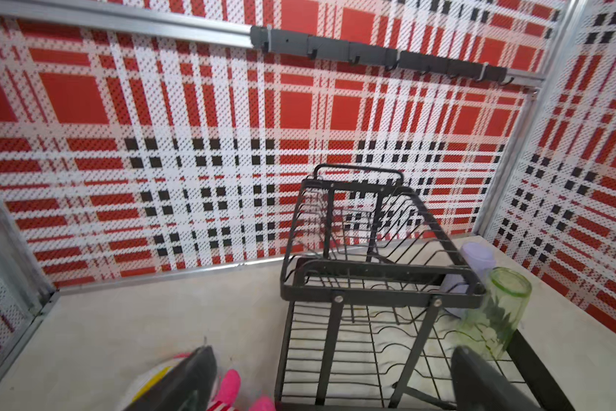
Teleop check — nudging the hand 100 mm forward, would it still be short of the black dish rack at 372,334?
Yep.
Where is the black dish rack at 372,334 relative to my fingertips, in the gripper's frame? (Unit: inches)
Right: 3.1 in; down: 12.1 in; forward: 10.4 in.
